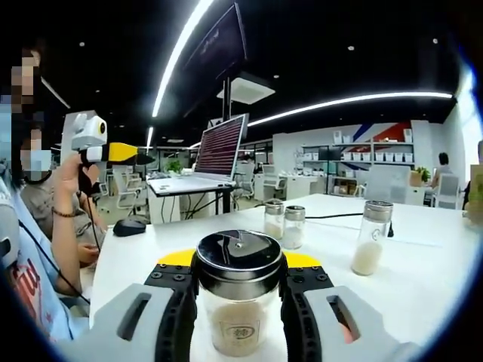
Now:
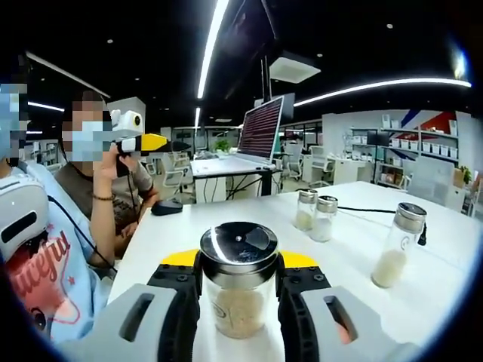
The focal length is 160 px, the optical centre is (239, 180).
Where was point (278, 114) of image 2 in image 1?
[239, 131]
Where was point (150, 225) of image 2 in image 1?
[115, 247]
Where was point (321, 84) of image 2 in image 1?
[273, 105]
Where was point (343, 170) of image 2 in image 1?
[296, 186]
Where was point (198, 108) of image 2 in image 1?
[152, 127]
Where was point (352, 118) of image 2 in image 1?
[302, 137]
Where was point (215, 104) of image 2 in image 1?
[170, 124]
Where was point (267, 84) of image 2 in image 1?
[227, 102]
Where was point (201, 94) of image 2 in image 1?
[156, 113]
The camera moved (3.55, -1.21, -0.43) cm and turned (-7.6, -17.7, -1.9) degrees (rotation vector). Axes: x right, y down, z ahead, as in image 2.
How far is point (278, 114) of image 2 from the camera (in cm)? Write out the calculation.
In image 1: (239, 131)
Lens distortion: too large to triangulate
Depth by eye ≈ 48.0 cm
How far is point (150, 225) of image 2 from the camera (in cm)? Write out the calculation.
In image 1: (115, 247)
Lens distortion: too large to triangulate
Depth by eye ≈ 34.1 cm
